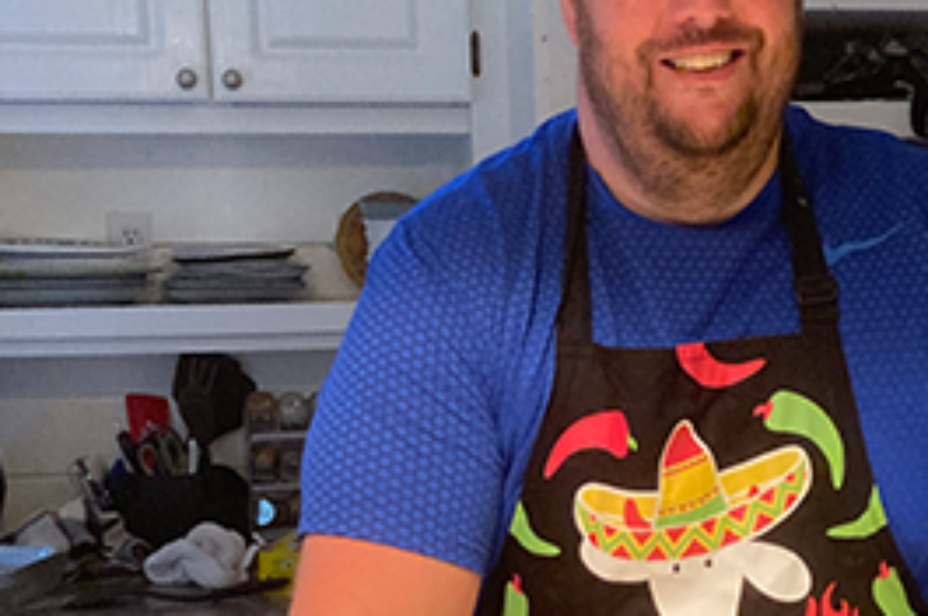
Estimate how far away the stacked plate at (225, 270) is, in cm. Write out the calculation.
Edge pixels: (166, 274), (307, 274)
Physical size: about 23.5 cm
Size in pixels = 307 - 166 = 141 px
Focal length: about 1810 px
Distance = focal length * physical size / size in pixels = 1810 * 23.5 / 141 = 301.7 cm
